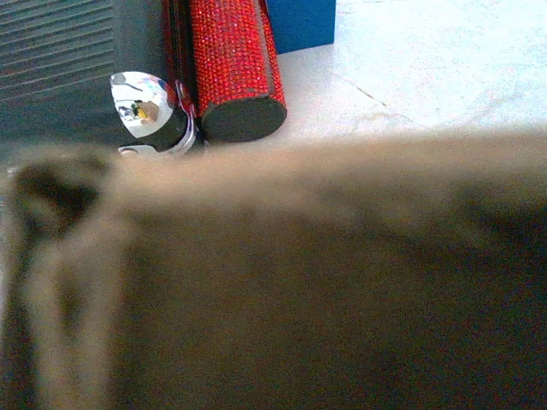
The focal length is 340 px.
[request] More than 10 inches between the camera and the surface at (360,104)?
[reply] No.
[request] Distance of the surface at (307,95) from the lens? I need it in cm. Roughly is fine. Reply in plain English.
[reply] Along the camera's viewing axis, the surface at (307,95) is 17 centimeters out.
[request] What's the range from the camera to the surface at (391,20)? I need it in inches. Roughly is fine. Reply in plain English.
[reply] The surface at (391,20) sits 7 inches from the camera.
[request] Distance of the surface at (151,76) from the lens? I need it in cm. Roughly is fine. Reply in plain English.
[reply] The z-distance from the camera to the surface at (151,76) is 11 centimeters.
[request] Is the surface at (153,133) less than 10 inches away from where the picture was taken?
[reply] Yes.
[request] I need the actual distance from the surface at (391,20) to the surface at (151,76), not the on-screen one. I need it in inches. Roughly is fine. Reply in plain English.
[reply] As the crow flies, the surface at (391,20) to the surface at (151,76) is 5 inches.
